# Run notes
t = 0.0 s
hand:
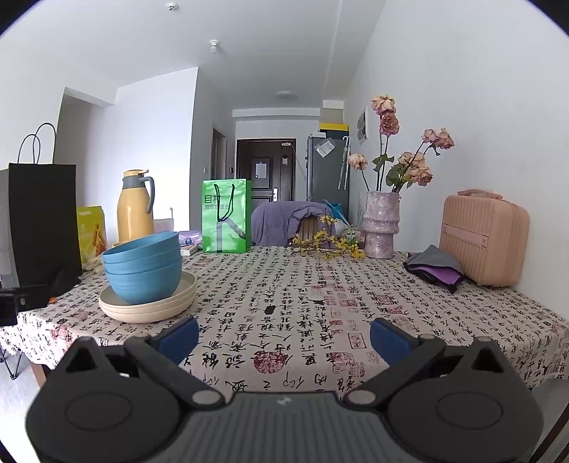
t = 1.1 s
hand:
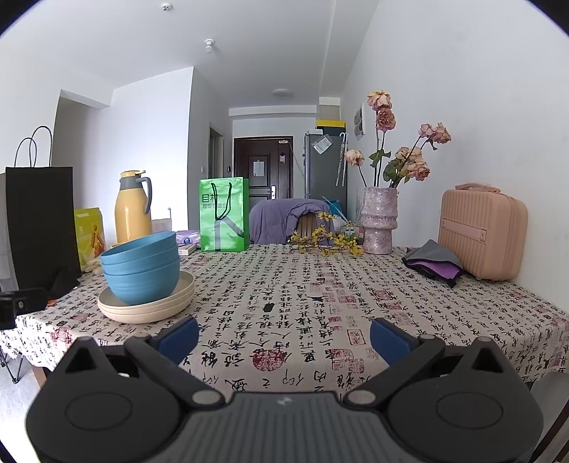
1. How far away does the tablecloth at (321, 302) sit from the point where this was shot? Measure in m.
0.51m
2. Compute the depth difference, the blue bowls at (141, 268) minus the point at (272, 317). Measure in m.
-0.08m
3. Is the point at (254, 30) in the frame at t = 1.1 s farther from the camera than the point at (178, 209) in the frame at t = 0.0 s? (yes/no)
No
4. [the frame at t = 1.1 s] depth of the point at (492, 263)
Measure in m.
0.54m
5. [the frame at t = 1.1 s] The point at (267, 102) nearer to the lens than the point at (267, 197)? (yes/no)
Yes
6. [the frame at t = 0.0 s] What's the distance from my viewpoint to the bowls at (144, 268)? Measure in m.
0.37m
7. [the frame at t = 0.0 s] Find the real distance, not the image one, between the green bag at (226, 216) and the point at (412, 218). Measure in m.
1.11m
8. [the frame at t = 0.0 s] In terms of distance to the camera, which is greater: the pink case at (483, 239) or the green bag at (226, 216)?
The green bag
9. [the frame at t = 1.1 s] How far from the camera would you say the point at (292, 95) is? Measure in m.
4.03m
